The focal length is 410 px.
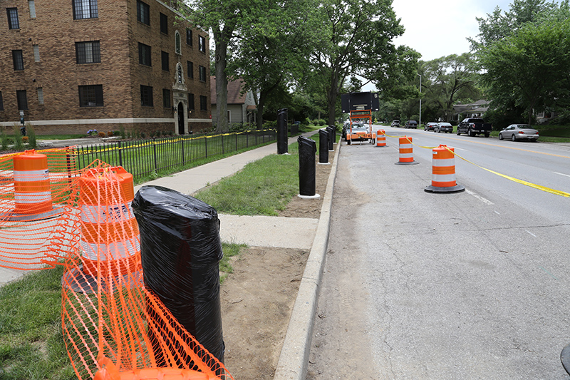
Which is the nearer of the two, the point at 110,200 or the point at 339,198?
the point at 110,200

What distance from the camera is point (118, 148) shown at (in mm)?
10133

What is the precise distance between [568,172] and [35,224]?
537 inches

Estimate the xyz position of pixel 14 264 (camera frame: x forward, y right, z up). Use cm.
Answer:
(471, -313, -87)

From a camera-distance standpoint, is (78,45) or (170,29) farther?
(170,29)

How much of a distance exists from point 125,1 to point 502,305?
29.0 metres

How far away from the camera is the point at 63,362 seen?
277 cm

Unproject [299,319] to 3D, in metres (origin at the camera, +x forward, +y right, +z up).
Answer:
(3.53, 0.13, -1.13)

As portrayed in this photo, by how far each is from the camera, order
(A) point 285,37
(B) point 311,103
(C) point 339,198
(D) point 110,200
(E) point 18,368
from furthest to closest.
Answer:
(B) point 311,103
(A) point 285,37
(C) point 339,198
(D) point 110,200
(E) point 18,368

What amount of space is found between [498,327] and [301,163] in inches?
229

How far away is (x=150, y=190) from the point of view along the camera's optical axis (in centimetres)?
241

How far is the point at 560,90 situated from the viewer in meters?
33.9

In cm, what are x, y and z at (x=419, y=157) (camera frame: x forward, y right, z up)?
(1773, 585, 140)

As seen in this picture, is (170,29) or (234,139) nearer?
(234,139)

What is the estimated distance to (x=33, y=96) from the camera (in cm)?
2912

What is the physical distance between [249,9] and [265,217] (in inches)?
821

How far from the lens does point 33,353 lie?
2814mm

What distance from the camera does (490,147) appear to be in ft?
74.6

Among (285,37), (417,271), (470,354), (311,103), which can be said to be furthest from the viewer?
(311,103)

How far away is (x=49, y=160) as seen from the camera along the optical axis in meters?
13.8

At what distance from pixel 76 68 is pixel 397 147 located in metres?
22.1

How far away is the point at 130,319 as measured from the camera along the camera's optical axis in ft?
7.26

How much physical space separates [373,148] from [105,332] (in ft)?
72.5
